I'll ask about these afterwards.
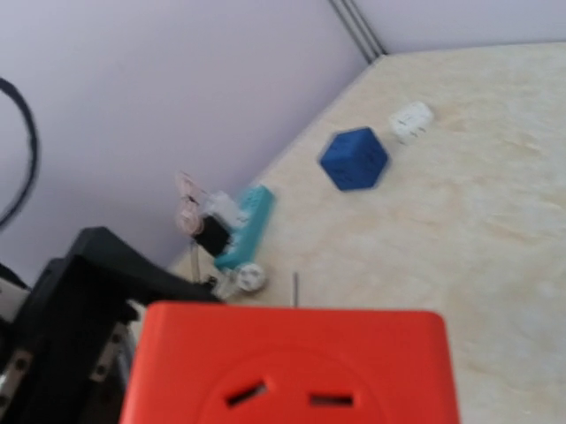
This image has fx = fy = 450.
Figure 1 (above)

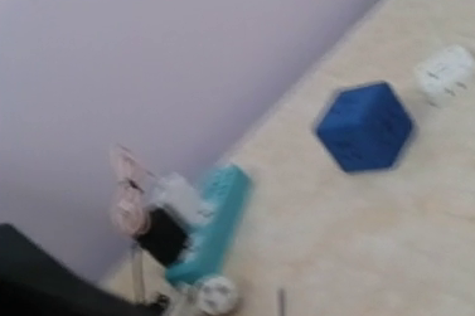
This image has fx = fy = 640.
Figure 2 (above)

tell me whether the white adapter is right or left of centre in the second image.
right
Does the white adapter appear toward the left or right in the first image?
right
